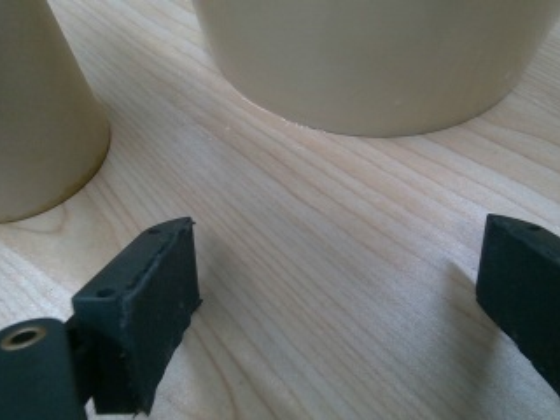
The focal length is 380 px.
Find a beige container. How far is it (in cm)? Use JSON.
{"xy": [380, 60], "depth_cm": 10.3}
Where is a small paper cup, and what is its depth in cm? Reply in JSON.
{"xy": [4, 105], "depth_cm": 8.8}
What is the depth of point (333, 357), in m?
0.095
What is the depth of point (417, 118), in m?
0.123
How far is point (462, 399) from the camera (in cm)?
9.0
